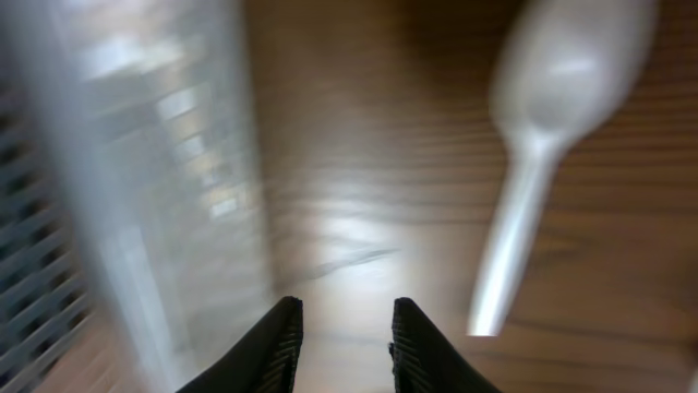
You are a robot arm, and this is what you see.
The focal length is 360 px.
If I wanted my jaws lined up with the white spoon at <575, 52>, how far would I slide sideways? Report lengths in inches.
right: 3.3 inches

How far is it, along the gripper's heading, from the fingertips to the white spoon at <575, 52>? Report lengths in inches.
around 2.7 inches

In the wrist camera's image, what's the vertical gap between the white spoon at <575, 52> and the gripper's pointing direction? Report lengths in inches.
up: 2.6 inches

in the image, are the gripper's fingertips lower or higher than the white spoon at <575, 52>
lower

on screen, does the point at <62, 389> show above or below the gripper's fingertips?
below

